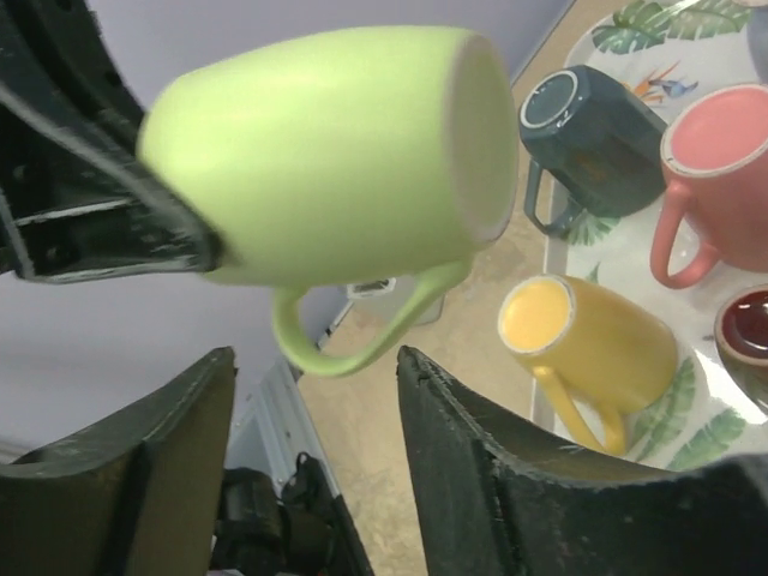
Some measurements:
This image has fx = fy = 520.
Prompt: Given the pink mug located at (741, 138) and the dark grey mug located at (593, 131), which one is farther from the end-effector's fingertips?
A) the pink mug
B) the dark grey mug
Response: B) the dark grey mug

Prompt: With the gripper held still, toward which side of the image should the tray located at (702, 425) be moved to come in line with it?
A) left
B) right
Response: A) left

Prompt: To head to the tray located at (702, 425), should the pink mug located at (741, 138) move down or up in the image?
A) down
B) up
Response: A) down

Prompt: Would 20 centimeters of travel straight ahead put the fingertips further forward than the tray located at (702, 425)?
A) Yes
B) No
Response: A) Yes

